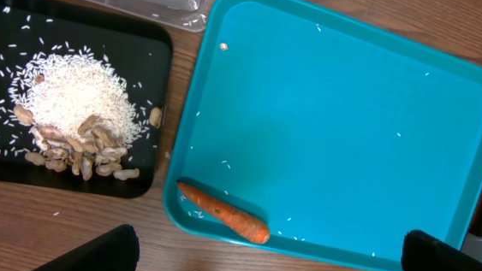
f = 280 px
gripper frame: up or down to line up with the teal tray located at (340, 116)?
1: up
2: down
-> 2
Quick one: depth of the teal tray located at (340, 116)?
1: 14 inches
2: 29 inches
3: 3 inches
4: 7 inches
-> 1
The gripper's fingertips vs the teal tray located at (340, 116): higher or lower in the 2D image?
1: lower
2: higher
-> 1
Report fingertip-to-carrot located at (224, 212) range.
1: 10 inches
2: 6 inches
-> 1
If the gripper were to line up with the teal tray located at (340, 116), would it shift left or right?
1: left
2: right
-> 2
